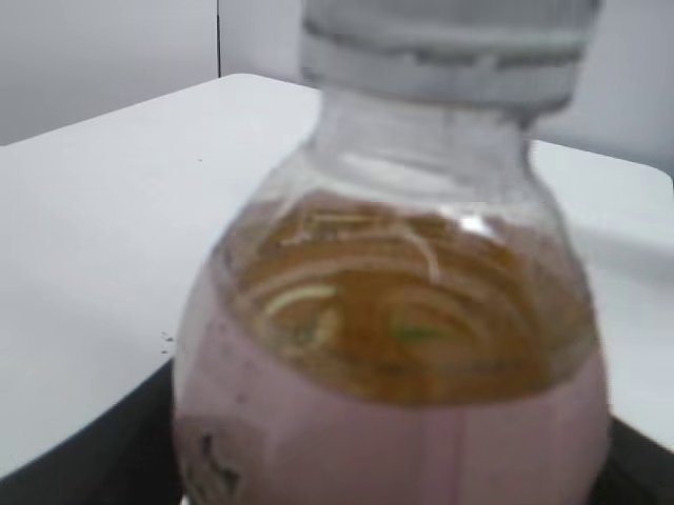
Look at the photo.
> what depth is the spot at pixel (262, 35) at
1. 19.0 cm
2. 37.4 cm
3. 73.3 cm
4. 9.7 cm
3
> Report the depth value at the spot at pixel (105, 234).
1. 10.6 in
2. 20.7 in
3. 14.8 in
3
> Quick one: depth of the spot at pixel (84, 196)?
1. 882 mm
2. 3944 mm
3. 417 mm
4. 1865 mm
3
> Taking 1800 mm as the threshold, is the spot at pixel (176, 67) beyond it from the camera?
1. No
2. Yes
1
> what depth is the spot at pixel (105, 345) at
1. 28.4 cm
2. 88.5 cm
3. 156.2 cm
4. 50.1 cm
1
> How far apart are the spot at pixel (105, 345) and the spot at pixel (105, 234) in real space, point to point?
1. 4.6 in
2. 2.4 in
1
